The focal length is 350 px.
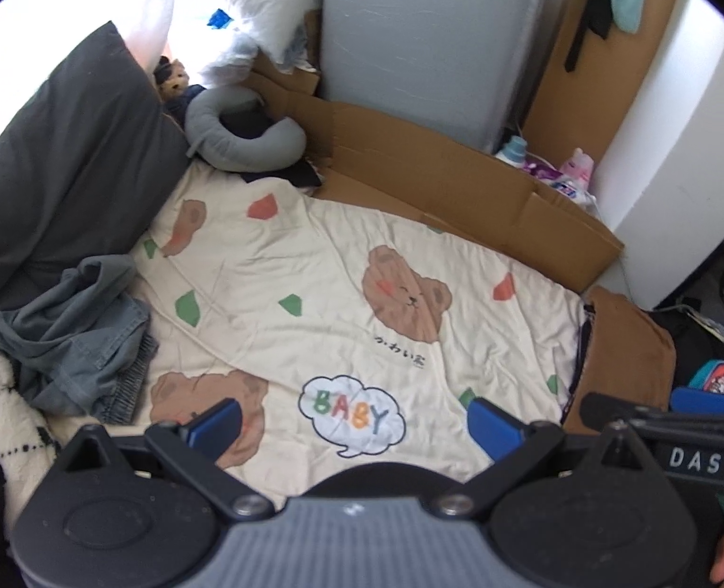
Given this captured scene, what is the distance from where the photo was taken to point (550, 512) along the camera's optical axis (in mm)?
48

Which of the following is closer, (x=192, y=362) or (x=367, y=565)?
(x=367, y=565)

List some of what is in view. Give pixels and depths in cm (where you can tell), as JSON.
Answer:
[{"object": "crumpled grey-blue garment", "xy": [79, 331], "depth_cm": 47.6}, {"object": "cream bear-print blanket", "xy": [338, 289], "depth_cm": 66.4}, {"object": "dark grey pillow", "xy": [69, 157]}]

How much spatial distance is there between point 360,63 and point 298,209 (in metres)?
0.369

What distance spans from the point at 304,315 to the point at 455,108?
53.7cm

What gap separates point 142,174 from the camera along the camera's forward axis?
1.964ft

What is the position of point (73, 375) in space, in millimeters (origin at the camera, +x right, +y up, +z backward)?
(-488, -129, -427)

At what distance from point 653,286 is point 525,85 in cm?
60.0

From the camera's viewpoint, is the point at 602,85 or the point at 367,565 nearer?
the point at 367,565

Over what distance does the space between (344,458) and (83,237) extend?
64.7cm

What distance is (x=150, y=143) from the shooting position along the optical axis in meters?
0.590

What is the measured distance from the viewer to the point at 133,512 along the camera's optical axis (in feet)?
0.146

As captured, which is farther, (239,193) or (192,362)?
(239,193)

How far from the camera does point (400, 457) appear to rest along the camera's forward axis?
49.7 centimetres

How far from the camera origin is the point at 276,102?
0.777 m

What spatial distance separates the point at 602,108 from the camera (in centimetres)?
64.2

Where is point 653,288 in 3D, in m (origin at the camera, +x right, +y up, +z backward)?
(0.685, 0.025, -0.606)

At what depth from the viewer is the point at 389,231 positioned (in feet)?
2.498
